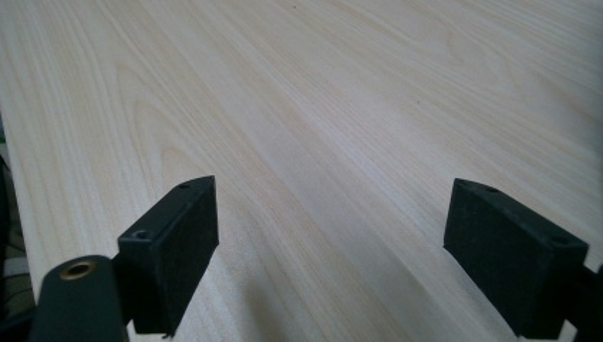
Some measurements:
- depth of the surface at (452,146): 14.6 cm
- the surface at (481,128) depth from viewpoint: 15.1 cm
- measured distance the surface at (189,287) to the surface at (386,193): 8.9 cm
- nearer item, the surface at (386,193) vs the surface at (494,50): the surface at (386,193)
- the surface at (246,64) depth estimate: 18.9 cm
